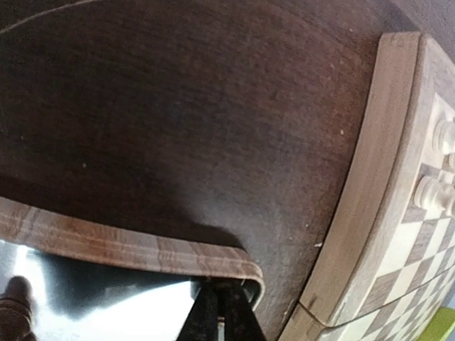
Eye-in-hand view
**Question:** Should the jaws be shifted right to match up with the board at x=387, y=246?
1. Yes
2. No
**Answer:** 1

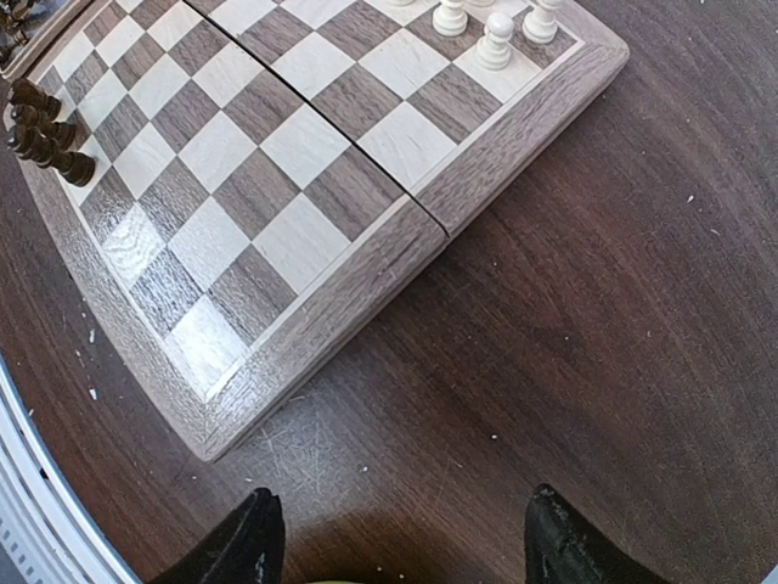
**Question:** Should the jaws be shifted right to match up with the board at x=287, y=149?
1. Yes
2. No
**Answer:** 2

